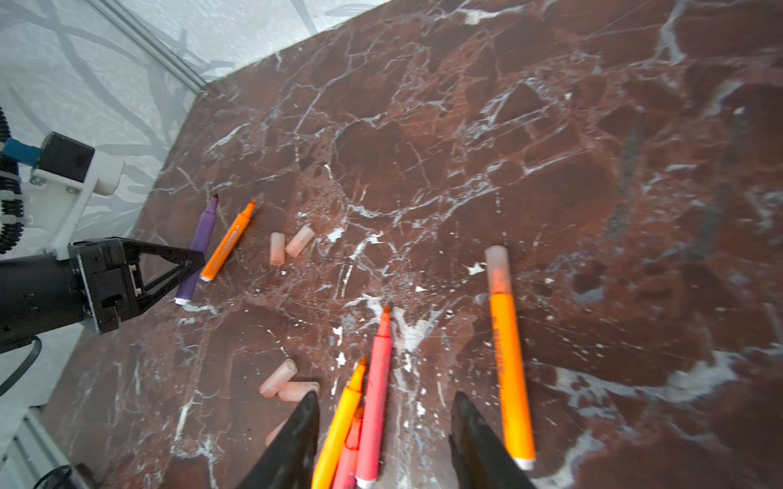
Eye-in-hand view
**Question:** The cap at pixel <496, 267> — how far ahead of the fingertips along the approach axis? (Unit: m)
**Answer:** 0.117 meters.

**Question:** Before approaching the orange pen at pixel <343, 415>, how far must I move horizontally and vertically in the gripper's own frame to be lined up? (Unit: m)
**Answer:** Left by 0.029 meters, down by 0.125 meters.

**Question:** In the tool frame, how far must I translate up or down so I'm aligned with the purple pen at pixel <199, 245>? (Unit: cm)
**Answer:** Down by 5.1 centimeters.

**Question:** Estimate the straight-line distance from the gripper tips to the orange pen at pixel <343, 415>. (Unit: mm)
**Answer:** 151 millimeters.

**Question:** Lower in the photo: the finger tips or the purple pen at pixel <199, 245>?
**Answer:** The finger tips.

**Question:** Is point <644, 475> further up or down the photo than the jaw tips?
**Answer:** Down.

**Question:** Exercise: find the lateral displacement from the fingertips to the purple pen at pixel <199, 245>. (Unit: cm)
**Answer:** Left by 20.1 centimeters.

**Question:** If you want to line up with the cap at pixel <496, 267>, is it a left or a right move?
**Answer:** Right.

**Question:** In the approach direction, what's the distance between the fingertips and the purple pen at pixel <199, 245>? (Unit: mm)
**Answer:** 217 millimeters.

